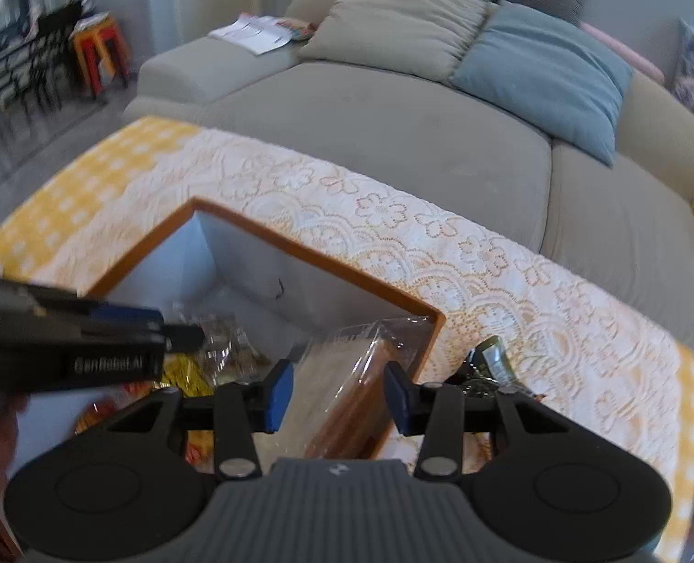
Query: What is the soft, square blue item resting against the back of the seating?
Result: It is a cushion.
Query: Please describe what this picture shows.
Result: A black gripper is positioned over an open box of packaged items on a patterned tablecloth, with a couch in the background.
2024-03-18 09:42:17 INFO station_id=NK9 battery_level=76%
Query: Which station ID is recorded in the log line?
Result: Station NK9
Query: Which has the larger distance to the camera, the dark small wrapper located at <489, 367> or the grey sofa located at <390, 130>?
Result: grey sofa
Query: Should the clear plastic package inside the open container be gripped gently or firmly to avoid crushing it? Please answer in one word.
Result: Gently
